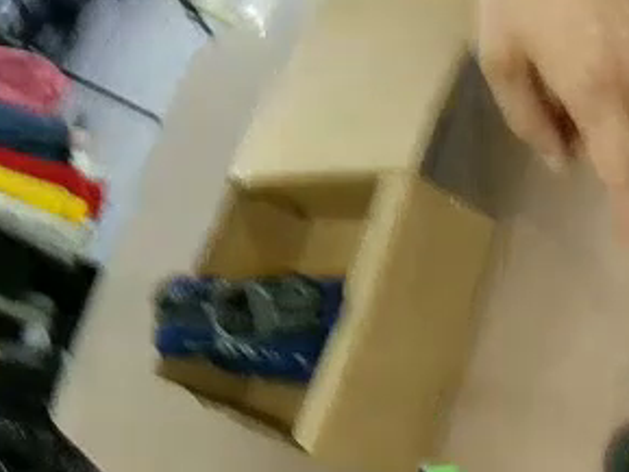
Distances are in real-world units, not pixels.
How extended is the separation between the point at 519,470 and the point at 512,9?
0.249 m

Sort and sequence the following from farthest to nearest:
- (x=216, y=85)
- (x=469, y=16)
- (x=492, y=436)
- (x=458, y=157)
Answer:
(x=216, y=85), (x=458, y=157), (x=469, y=16), (x=492, y=436)

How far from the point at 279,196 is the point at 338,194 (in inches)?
2.87

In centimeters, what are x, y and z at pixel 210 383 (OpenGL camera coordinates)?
(-8.6, -12.4, -65.2)

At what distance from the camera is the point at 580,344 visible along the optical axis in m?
0.427

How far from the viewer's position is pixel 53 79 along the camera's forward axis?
2097 mm

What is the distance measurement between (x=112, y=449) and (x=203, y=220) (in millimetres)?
279

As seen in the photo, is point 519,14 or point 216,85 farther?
point 216,85

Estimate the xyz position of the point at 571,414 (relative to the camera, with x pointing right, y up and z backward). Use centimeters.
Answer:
(14.3, -9.5, -41.3)

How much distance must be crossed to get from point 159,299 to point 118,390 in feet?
1.248

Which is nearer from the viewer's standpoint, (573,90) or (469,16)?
(573,90)

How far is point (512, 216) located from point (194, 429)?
0.379m

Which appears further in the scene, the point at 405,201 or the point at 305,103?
the point at 305,103

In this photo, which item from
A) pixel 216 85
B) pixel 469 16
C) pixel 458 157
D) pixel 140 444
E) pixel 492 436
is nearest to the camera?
pixel 492 436

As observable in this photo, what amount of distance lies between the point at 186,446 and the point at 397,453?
0.303m

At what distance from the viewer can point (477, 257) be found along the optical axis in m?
0.509

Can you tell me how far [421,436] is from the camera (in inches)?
19.26

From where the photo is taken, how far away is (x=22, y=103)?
2.039 meters

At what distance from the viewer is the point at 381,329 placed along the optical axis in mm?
466

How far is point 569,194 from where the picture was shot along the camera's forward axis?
47.7cm

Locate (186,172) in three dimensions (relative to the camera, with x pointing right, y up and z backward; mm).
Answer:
(-160, 80, -985)

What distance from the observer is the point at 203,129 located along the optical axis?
99.7cm

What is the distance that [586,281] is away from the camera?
1.447ft
